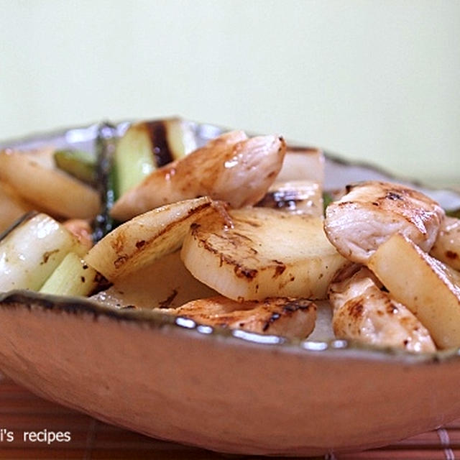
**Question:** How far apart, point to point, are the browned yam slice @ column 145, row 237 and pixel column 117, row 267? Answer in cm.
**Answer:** 1.5 cm

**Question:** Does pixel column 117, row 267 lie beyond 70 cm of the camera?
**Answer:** no

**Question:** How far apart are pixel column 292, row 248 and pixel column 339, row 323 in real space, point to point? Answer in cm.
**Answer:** 4.2 cm

